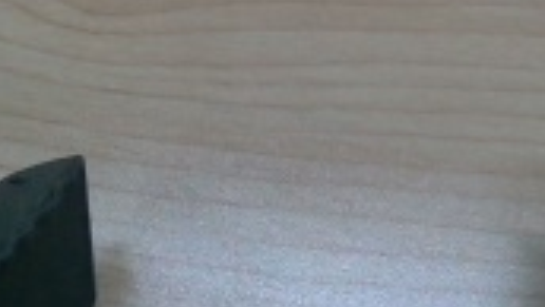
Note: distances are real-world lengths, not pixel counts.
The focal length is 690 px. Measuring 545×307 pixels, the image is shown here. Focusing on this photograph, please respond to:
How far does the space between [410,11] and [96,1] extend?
0.06m

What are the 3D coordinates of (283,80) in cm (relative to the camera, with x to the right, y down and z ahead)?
(0.2, -1.3, 12.6)

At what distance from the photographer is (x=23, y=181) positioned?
8.1 centimetres

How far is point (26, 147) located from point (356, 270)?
0.197 feet

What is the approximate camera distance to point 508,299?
0.347 feet

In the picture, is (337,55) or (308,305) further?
(337,55)

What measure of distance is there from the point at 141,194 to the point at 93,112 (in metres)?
0.02

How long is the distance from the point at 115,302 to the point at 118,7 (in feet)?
0.19

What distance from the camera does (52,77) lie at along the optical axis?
0.415ft

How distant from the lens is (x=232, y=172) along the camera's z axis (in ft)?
0.38

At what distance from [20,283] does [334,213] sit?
0.06m

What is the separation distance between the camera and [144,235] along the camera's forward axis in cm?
11.1

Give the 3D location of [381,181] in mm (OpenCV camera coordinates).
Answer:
(18, 5, 116)

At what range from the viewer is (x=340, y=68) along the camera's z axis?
12.7 cm

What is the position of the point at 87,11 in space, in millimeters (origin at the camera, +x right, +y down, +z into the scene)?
(-36, -28, 134)

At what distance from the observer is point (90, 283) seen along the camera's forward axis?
3.75 inches

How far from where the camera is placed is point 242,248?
110 millimetres

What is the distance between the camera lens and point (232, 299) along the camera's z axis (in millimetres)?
106

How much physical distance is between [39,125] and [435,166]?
6.9 centimetres
